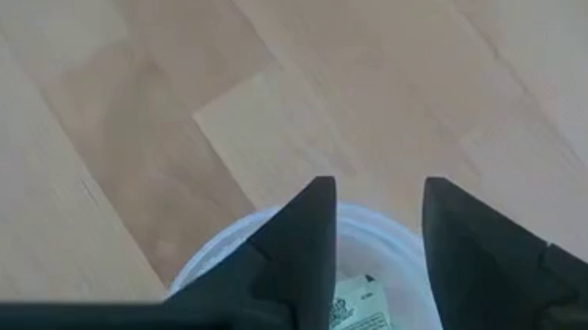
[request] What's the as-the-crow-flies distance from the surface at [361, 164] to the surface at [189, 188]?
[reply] about 7.4 cm
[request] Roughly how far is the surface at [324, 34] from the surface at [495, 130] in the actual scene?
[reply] about 9.2 cm
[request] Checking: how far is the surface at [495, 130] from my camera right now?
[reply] about 23.7 cm
